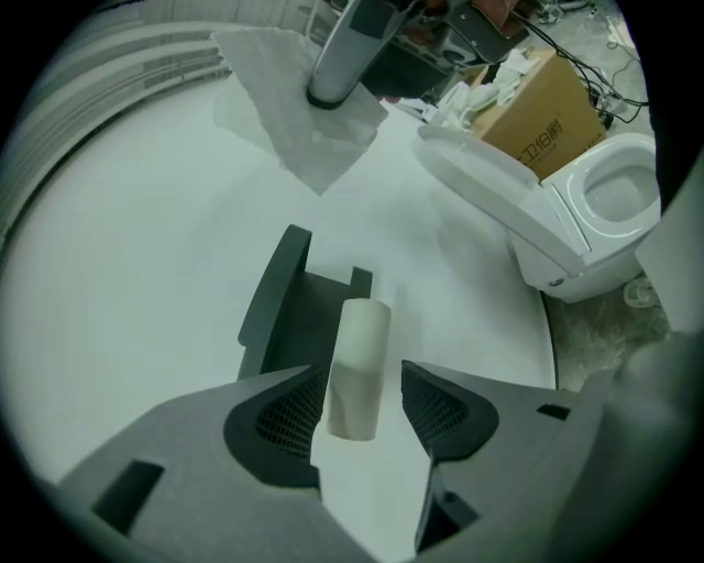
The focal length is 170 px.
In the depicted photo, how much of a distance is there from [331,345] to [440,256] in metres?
0.312

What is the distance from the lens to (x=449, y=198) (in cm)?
50.8

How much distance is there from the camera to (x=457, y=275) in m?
0.357

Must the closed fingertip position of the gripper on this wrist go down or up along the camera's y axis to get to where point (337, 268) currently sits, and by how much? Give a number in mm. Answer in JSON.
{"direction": "up", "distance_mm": 73}

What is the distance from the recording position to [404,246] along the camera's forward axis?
32.4 centimetres

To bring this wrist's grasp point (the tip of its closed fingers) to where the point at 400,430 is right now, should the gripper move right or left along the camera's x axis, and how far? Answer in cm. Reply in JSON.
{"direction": "right", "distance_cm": 5.8}

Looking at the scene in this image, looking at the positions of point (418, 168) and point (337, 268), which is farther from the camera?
point (418, 168)

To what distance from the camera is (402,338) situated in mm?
246

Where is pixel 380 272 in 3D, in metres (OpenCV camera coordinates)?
(0.042, -0.016, 0.277)

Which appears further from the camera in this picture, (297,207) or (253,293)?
(297,207)

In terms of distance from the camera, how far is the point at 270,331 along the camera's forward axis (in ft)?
0.346

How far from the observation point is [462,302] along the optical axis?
1.080 feet

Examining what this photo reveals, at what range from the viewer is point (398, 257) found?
0.307 meters

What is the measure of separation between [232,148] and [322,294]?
0.407 m

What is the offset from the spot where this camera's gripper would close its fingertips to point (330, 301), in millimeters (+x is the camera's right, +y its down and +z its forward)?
(-41, -27, 107)

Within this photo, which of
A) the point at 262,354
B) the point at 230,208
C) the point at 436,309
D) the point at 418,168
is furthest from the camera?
the point at 418,168

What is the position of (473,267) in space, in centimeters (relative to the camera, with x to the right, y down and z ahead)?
(32.2, -3.8, 39.7)

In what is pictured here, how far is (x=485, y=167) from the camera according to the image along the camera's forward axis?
371mm

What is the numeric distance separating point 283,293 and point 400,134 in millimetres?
1035

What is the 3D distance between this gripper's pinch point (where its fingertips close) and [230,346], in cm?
15.8

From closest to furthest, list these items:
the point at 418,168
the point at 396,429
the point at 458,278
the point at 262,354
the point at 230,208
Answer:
the point at 262,354
the point at 396,429
the point at 230,208
the point at 458,278
the point at 418,168

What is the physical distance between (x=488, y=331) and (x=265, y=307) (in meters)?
0.458

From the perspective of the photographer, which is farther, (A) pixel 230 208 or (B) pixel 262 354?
(A) pixel 230 208

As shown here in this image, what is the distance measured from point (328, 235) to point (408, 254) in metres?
0.162

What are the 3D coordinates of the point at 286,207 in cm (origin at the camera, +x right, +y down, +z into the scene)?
(-11.6, -12.6, 25.6)

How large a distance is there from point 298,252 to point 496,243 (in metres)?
0.732

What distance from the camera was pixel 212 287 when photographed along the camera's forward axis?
170 mm
